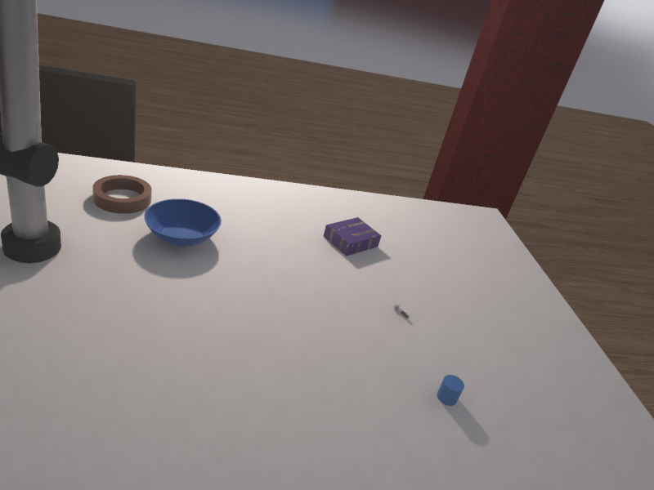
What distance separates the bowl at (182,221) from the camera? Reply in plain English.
The distance from the camera to the bowl at (182,221) is 99 centimetres.

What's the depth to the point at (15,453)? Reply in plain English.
The depth of the point at (15,453) is 57 centimetres.

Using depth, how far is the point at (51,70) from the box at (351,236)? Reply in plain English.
The distance from the point at (51,70) to the box at (351,236) is 134 centimetres.

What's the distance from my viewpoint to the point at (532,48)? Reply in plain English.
From the lens, the point at (532,48) is about 190 centimetres away.

